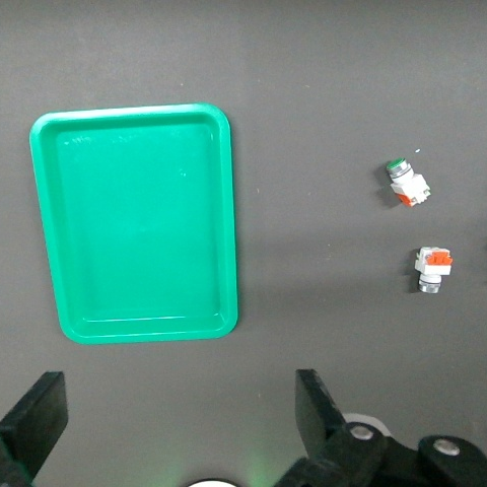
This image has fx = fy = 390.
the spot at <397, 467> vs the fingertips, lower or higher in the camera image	Lower.
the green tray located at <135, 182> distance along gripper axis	0.401 meters.
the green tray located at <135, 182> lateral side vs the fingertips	Left.
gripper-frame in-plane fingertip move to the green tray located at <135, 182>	0.091 meters to the left and 0.120 meters up.
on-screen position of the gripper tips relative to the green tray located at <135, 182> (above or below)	Below.
